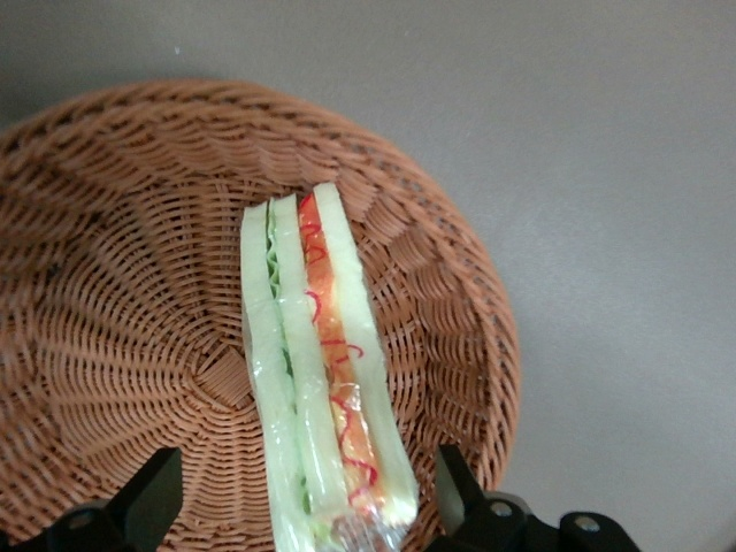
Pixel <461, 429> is 40 mm above the table.
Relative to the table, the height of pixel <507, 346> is 56 mm.
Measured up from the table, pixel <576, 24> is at 0 mm.
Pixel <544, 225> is 0 mm above the table.
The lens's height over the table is 252 mm.
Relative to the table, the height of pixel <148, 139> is 39 mm.
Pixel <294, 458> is 116 mm above the table.
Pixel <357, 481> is 123 mm above the table.
